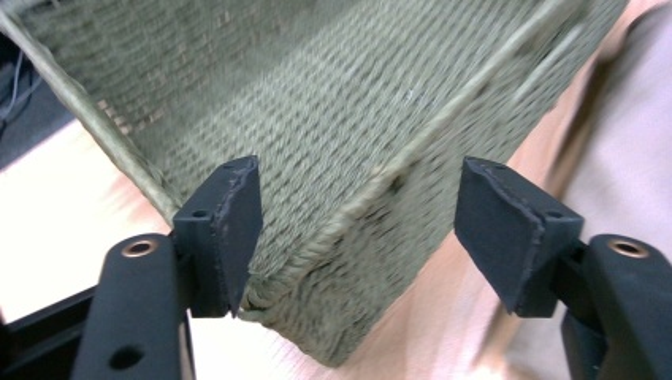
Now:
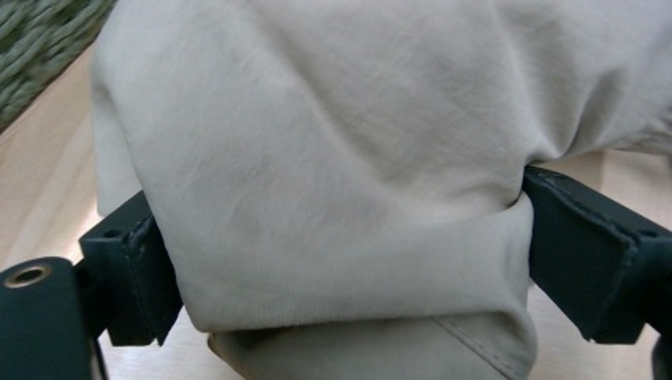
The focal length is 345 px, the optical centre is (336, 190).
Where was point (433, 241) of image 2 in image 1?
out of view
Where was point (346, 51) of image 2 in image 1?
out of view
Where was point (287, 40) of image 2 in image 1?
out of view
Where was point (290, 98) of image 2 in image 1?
out of view
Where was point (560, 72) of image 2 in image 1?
out of view
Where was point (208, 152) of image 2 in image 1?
out of view
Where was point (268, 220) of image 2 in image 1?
out of view
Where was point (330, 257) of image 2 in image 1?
out of view
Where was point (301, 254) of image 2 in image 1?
out of view
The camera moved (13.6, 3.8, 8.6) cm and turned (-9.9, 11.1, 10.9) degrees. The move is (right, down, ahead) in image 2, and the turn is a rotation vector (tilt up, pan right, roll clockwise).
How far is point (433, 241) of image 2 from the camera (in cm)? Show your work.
In image 1: out of view, so can't triangulate
Estimated depth: about 7.0 cm
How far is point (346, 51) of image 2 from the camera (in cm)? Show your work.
In image 1: out of view, so can't triangulate
Estimated depth: about 6.7 cm
